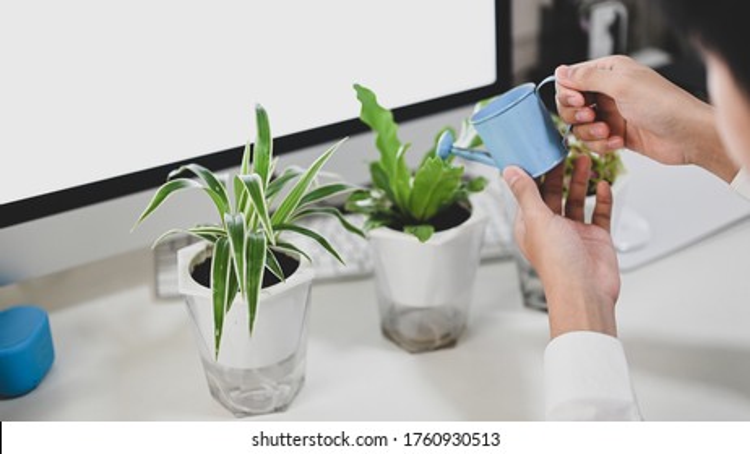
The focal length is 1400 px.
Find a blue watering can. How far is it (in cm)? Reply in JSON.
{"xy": [513, 133], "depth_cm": 103.1}
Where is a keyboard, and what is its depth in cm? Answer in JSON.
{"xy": [362, 252], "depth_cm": 123.3}
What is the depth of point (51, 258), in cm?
107.5
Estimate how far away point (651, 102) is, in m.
1.088
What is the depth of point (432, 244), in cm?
105.6
